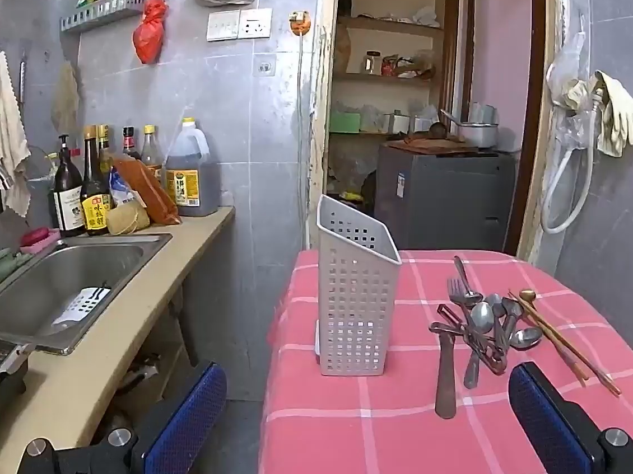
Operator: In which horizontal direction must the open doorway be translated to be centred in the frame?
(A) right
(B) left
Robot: B
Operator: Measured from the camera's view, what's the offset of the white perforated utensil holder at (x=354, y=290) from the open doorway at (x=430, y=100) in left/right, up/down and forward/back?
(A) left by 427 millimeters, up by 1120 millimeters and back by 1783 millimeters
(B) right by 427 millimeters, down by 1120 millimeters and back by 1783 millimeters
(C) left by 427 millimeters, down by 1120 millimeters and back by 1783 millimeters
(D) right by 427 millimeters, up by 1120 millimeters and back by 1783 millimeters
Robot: C
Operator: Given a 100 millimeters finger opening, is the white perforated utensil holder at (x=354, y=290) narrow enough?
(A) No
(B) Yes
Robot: B
